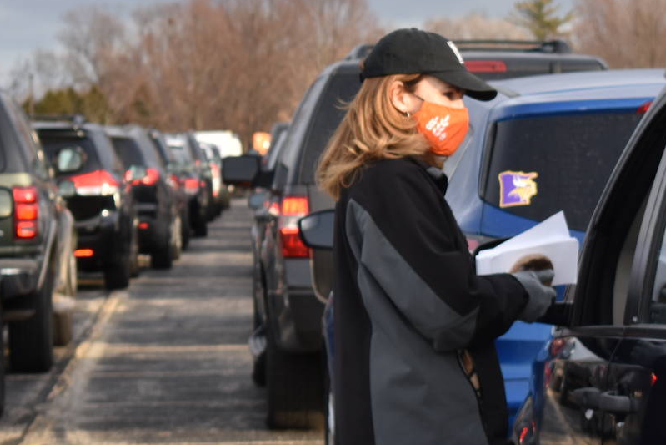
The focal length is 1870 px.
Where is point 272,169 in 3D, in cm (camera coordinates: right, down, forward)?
(-38, -33, 1173)

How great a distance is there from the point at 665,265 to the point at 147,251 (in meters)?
20.4

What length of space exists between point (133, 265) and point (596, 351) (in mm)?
17634

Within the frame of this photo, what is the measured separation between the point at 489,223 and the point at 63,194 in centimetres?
1373

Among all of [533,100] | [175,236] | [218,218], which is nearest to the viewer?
[533,100]

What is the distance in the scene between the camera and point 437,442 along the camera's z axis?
410cm

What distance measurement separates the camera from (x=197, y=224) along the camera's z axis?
34.2m

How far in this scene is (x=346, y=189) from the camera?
14.1 feet

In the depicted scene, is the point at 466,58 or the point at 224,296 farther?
the point at 224,296

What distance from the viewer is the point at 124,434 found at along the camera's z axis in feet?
33.9

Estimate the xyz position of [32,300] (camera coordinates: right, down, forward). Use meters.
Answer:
(-2.05, 0.53, 12.81)

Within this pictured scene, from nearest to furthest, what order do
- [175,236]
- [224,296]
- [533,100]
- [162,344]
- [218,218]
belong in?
1. [533,100]
2. [162,344]
3. [224,296]
4. [175,236]
5. [218,218]

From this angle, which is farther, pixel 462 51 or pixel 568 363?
pixel 462 51

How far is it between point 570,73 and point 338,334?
3544 millimetres

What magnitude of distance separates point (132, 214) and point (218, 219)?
22.1 metres

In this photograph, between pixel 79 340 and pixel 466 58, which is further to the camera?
pixel 79 340

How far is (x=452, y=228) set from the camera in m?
4.16

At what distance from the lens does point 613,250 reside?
436 centimetres

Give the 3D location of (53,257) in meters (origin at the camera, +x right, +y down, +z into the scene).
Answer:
(-2.02, 0.25, 13.54)

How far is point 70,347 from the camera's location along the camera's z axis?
1472cm

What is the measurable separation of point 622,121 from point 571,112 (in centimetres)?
17

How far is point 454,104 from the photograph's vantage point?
14.2 ft

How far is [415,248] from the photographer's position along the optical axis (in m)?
4.08
